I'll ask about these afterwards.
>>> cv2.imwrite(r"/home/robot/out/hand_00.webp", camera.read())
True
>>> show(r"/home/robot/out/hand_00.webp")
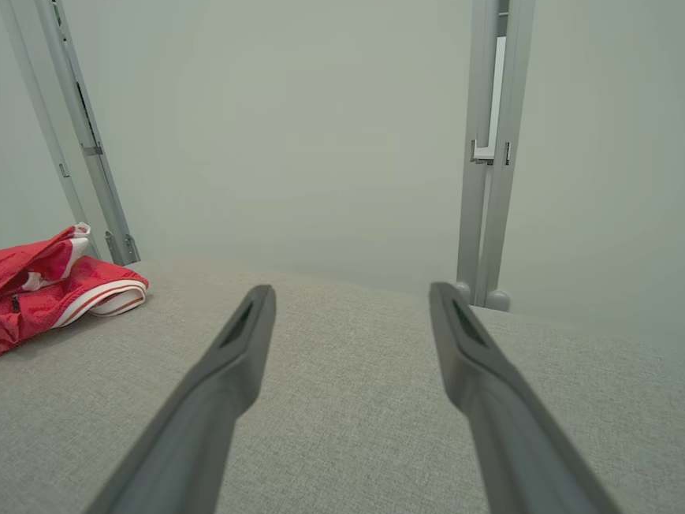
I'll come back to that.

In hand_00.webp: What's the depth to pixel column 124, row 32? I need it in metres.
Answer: 0.877 m.
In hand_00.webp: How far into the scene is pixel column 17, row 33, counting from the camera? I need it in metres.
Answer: 0.871 m.
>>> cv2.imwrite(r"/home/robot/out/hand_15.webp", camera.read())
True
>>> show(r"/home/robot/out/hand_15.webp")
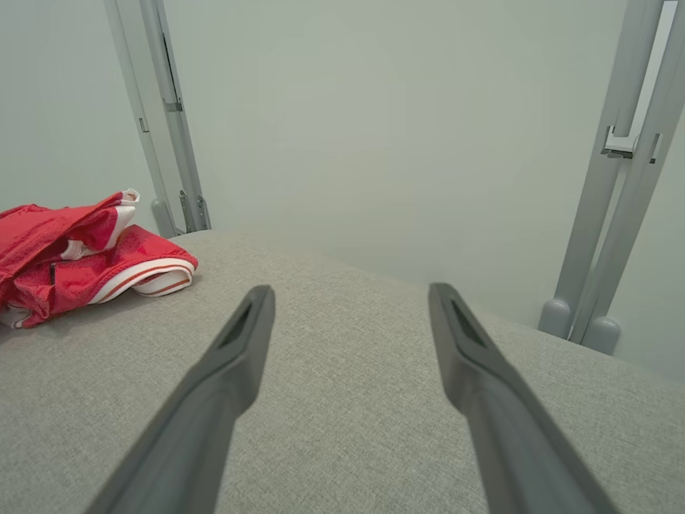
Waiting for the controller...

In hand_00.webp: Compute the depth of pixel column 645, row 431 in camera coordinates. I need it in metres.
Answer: 0.266 m.
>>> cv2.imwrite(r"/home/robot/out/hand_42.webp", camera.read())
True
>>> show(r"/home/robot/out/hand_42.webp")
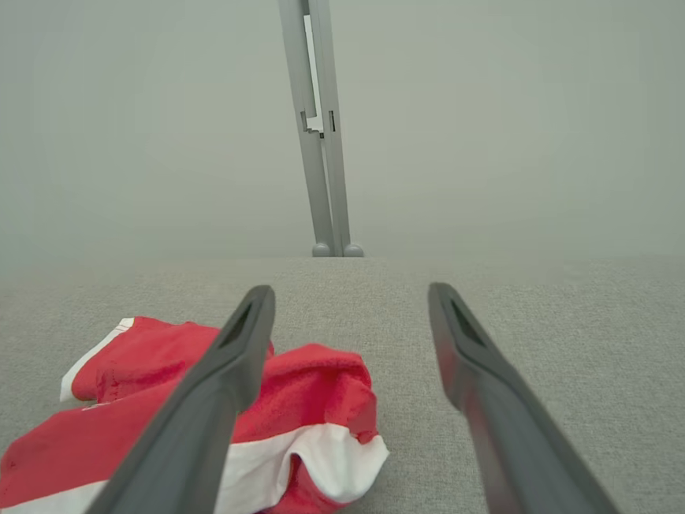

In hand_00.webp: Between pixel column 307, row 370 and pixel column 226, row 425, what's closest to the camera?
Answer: Pixel column 226, row 425.
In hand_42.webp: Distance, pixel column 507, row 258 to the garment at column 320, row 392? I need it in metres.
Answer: 0.319 m.
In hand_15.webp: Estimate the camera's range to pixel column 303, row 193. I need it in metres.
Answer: 0.882 m.
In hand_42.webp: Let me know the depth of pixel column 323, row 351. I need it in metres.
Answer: 0.226 m.
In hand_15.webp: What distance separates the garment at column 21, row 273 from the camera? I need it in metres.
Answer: 0.355 m.
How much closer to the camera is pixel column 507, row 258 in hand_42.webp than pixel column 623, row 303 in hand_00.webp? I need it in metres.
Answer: 0.161 m.
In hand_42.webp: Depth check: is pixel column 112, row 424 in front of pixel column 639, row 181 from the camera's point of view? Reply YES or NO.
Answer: YES.
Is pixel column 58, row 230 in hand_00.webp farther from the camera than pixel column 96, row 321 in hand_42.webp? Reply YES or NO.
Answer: YES.
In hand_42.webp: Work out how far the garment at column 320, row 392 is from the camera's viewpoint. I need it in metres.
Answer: 0.219 m.
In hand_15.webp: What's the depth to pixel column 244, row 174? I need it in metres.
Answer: 0.994 m.
